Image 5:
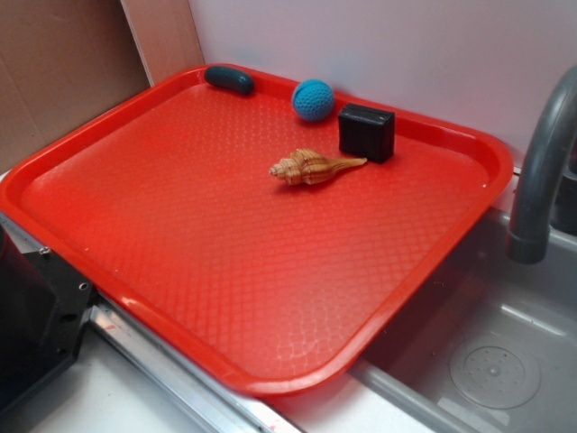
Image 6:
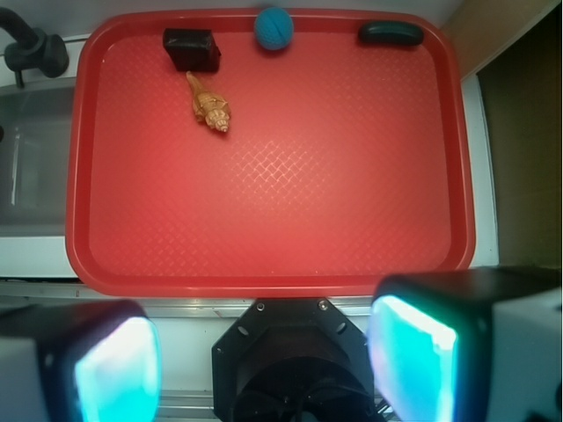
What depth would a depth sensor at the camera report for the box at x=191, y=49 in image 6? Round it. about 29 cm
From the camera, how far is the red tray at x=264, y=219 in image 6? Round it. about 30 cm
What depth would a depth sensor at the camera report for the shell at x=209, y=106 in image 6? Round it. about 30 cm
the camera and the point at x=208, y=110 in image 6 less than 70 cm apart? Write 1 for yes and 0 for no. 1
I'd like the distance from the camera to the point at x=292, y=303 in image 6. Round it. about 28 cm
